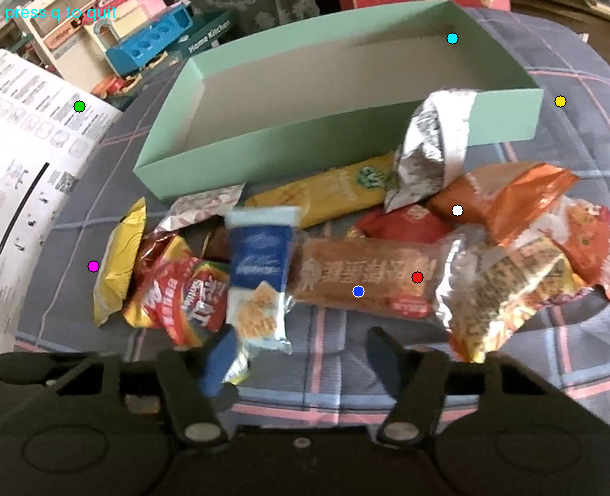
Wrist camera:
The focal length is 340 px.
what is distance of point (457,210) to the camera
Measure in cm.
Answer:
roughly 19.0 centimeters
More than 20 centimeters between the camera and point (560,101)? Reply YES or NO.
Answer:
YES
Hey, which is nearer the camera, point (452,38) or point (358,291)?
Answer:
point (358,291)
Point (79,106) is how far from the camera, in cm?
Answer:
roughly 56.0 centimeters
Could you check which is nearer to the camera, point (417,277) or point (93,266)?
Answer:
point (417,277)
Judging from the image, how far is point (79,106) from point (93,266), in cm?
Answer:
roughly 47.1 centimeters
